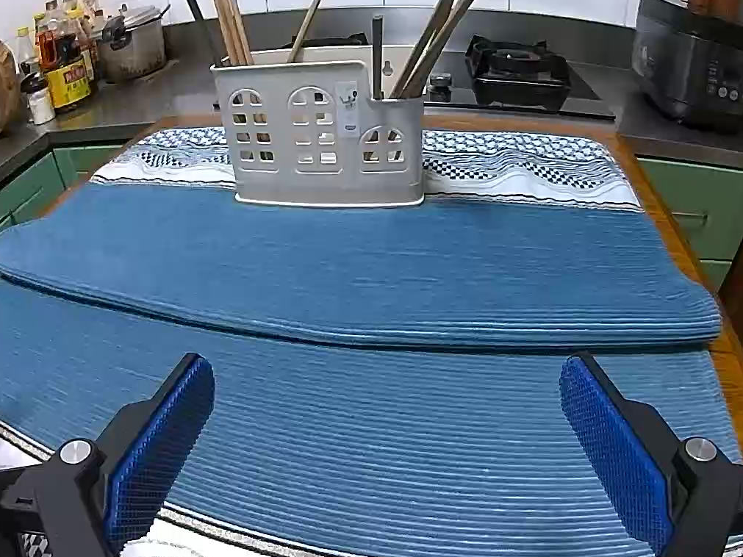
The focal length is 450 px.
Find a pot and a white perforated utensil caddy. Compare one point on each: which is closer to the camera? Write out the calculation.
Pot: pixel (129, 46), depth ~ 100.0 cm
White perforated utensil caddy: pixel (309, 136), depth ~ 39.6 cm
Comparison: 39.6 < 100.0
Closer to the camera: white perforated utensil caddy
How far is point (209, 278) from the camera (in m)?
0.352
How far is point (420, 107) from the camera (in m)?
0.383
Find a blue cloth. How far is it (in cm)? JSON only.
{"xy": [415, 458], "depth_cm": 23.1}
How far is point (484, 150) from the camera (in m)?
0.529
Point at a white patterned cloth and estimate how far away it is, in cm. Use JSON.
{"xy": [501, 166], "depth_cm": 48.8}
